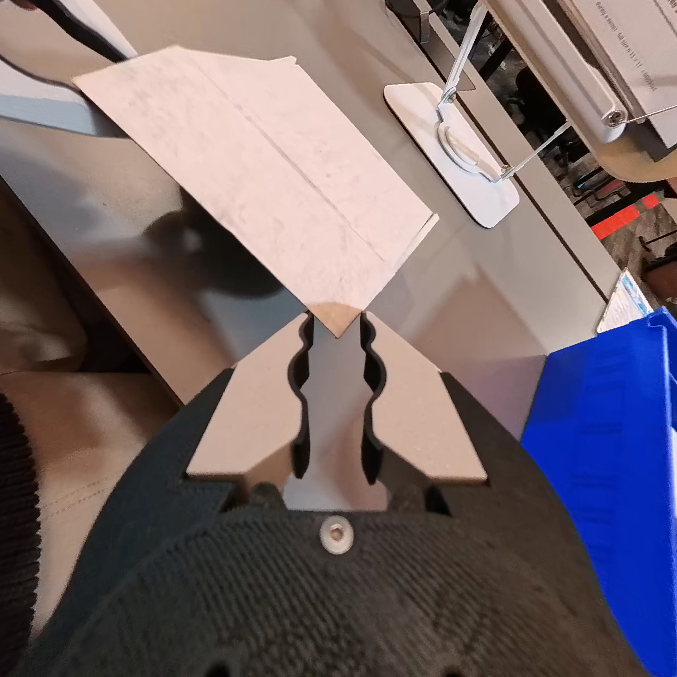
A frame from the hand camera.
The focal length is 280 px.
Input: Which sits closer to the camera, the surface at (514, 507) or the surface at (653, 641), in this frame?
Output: surface at (514, 507)
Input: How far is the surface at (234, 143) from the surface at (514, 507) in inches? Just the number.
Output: 6.7
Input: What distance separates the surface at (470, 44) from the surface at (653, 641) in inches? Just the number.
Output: 20.2
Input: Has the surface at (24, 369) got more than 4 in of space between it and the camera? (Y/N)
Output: Y
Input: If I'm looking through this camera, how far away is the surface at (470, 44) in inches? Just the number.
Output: 13.0
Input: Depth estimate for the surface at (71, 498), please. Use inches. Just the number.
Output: 6.8
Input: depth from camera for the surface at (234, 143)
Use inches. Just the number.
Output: 5.3
